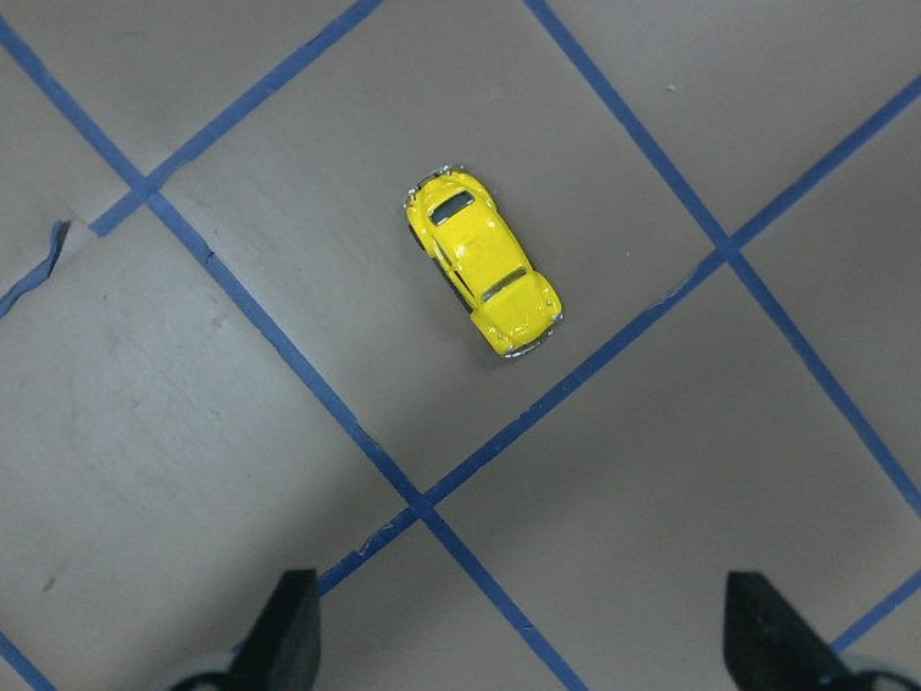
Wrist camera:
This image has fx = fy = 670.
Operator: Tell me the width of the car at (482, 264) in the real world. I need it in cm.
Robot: 4.3 cm
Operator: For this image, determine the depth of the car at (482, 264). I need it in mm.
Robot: 353 mm
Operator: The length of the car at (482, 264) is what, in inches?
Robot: 4.3 in
